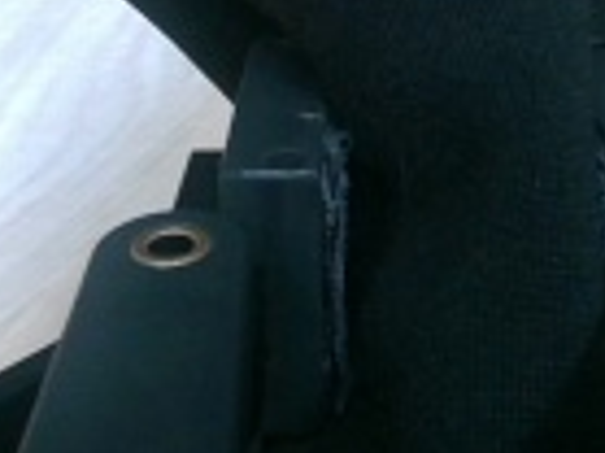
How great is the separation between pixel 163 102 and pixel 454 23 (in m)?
0.170

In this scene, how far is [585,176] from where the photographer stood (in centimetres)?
8.4

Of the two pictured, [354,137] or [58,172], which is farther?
[58,172]

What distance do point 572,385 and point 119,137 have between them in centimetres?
18.1

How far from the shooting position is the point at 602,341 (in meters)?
0.084

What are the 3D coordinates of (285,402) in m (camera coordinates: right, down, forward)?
(-0.001, 0.017, 0.093)

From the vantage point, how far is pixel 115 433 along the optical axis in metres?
0.060

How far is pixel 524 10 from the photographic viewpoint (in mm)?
87

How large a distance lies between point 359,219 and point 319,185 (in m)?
0.011

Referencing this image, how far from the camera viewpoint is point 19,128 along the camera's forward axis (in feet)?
0.807

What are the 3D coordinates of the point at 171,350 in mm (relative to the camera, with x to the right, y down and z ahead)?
(-9, 8, 66)

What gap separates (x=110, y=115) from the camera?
0.248 metres

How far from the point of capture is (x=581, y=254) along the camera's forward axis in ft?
0.273

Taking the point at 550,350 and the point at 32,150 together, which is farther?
the point at 32,150

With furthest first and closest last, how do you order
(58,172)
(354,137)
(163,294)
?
(58,172), (354,137), (163,294)

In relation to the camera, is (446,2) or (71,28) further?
(71,28)

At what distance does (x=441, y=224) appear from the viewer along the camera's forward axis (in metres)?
0.090

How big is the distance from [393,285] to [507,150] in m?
0.017

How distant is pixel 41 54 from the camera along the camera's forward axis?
0.251 m

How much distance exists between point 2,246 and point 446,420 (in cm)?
17.5

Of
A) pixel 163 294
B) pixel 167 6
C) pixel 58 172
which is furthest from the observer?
pixel 58 172

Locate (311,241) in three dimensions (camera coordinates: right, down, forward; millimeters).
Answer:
(1, 1, 86)

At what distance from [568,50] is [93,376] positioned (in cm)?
5.2
